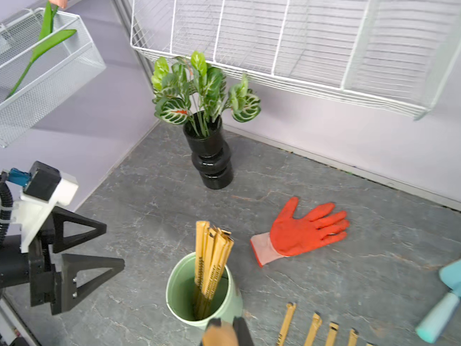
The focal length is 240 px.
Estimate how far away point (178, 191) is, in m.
0.68
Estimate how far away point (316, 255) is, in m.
0.52
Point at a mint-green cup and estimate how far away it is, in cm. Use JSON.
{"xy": [227, 300], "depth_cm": 36.7}
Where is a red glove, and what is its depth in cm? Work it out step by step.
Position in the image: (293, 237)
Opposite edges: (250, 241), (328, 214)
Apparent size = √((328 − 250)² + (241 − 214)²) = 83 px
Actual size ≈ 19.4 cm
Depth = focal length × actual size ÷ apparent size = 240 × 19.4 ÷ 83 = 56.1 cm
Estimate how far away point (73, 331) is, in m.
0.53
